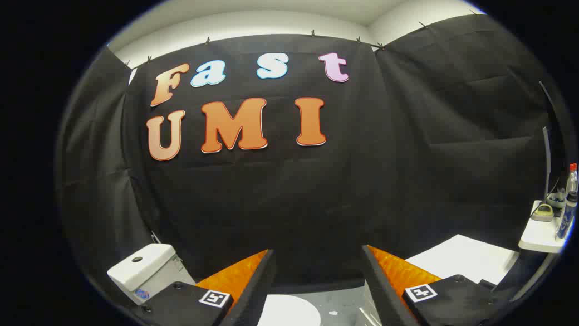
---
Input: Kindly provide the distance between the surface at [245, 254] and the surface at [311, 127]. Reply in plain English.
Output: About 100.8 centimeters apart.
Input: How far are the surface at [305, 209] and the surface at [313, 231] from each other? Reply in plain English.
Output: 16.5 centimeters or so.
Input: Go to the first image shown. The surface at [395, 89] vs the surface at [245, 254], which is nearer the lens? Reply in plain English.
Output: The surface at [245, 254] is nearer.
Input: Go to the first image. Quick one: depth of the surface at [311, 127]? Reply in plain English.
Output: Roughly 113.6 centimeters.
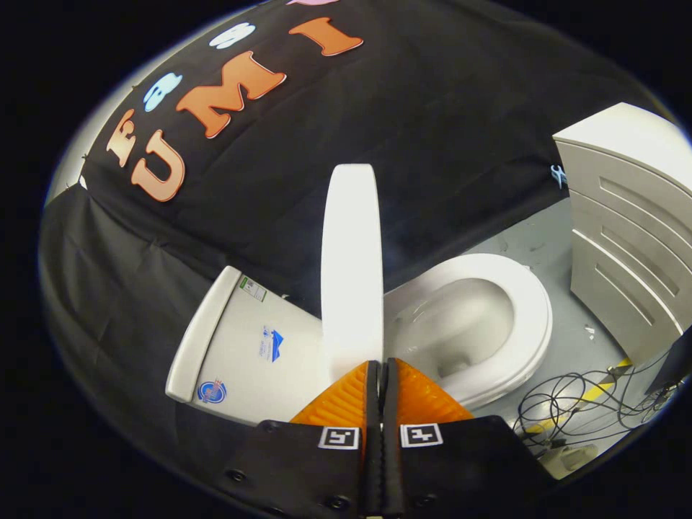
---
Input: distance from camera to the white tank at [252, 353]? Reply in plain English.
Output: About 39.7 centimeters from the camera.
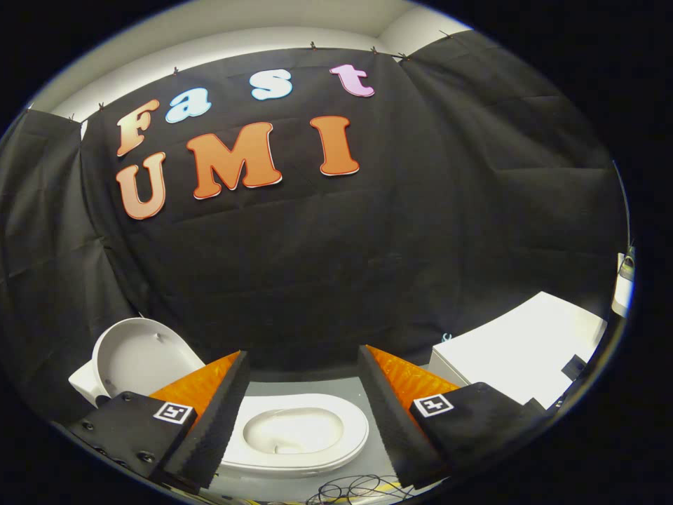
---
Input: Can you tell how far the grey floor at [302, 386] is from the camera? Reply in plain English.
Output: Looks like 94.3 centimeters.
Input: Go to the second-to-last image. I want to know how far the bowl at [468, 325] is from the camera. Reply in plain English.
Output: Somewhere near 45.6 centimeters.
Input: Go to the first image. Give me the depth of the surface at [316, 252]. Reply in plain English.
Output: 100.1 centimeters, roughly.
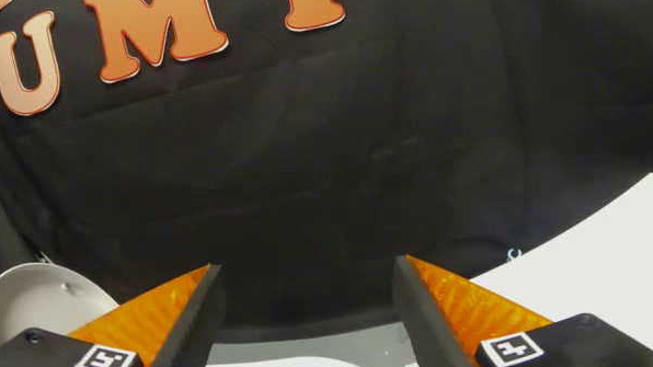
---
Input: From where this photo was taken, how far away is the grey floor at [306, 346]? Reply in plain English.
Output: The grey floor at [306, 346] sits about 108.6 centimeters away.
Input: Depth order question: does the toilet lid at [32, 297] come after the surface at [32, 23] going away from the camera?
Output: no
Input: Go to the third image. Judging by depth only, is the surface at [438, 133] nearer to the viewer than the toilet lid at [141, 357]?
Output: no
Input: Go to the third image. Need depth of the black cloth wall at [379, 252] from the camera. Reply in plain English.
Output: 104.1 centimeters from the camera.
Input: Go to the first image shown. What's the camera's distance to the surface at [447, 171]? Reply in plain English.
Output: Around 87.0 centimeters.
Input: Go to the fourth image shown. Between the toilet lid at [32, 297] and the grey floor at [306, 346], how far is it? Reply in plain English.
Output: Best guess: 86.4 centimeters.
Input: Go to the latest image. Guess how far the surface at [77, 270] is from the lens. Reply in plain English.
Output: That's 108.2 centimeters.
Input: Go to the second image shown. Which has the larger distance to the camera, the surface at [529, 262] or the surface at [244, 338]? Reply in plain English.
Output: The surface at [529, 262], I'd say.
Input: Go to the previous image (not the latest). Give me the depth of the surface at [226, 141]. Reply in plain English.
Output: Roughly 84.5 centimeters.
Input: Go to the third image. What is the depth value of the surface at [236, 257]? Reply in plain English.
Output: The camera is 91.1 centimeters from the surface at [236, 257].
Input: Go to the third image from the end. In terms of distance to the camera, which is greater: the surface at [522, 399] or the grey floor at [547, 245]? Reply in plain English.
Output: the grey floor at [547, 245]
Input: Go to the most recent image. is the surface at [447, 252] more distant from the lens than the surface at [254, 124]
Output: yes
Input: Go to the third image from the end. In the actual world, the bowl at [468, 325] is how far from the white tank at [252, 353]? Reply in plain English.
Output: roughly 46.1 centimeters
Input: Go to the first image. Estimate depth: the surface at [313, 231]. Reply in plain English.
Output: Its depth is about 102.2 centimeters.
